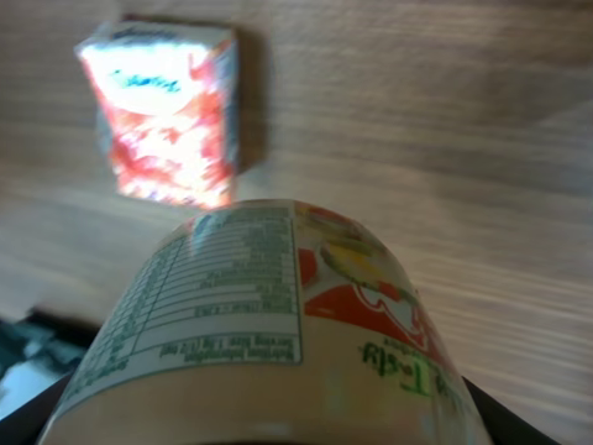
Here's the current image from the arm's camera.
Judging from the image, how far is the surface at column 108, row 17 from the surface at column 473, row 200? ~0.17m
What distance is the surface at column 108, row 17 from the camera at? ~0.16m
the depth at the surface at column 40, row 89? ~0.19m
